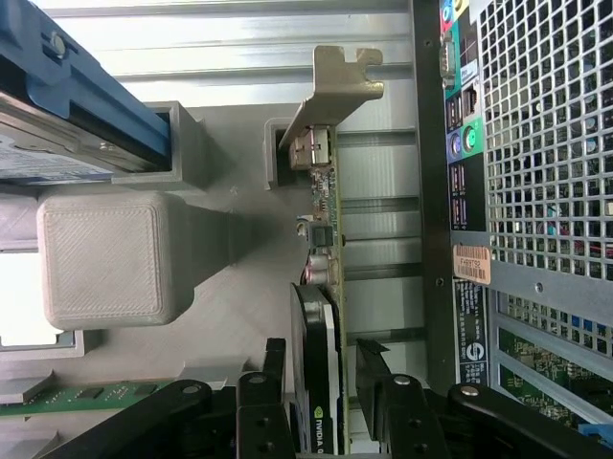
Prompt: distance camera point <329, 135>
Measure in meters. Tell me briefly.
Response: From the lens, point <329, 135> is about 0.144 m away.

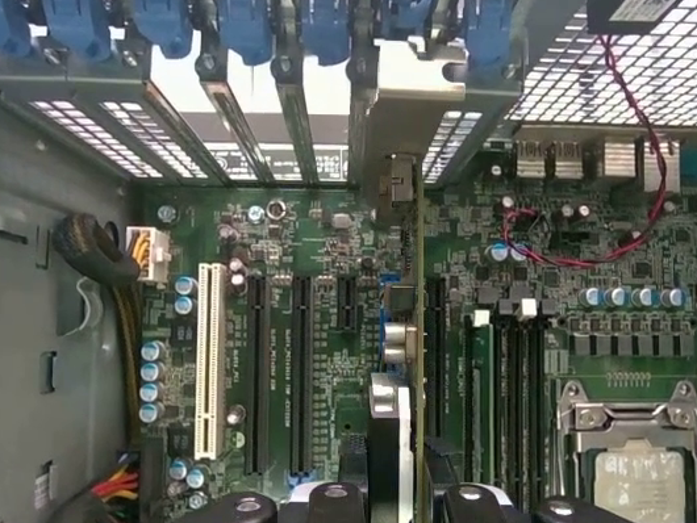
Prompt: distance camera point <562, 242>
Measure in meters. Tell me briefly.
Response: From the lens, point <562, 242> is about 0.245 m away.

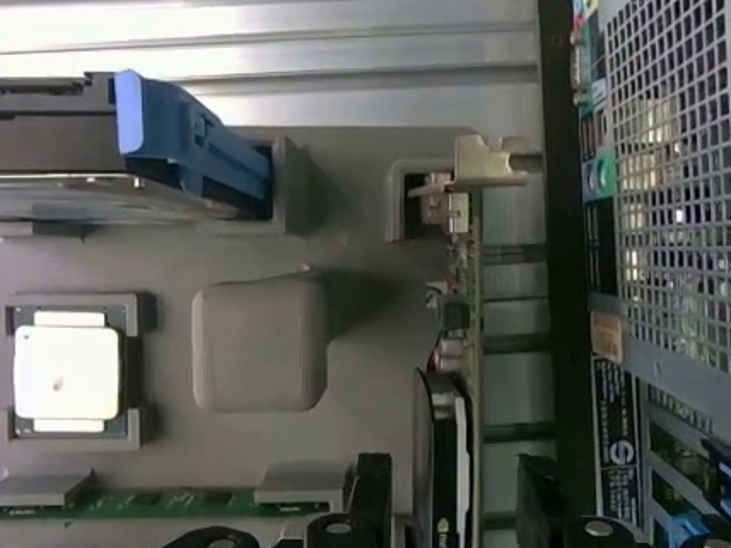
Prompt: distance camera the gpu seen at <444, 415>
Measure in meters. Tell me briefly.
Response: From the lens, the gpu seen at <444, 415> is about 0.219 m away.

